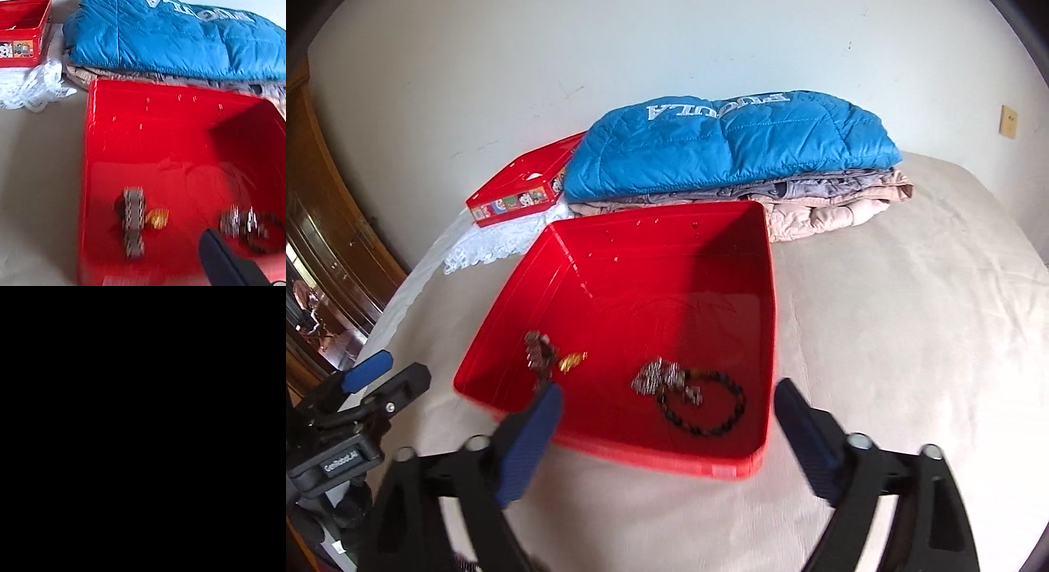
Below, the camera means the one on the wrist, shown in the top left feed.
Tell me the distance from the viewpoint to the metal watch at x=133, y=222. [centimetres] 23.9cm.
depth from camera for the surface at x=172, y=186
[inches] 12.0in.
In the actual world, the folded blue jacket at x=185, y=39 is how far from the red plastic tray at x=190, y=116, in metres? 0.124m.
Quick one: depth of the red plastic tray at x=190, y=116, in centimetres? 37.4cm.
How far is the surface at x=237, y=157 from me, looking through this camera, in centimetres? 36.1cm.
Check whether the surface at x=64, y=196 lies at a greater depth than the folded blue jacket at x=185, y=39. No.
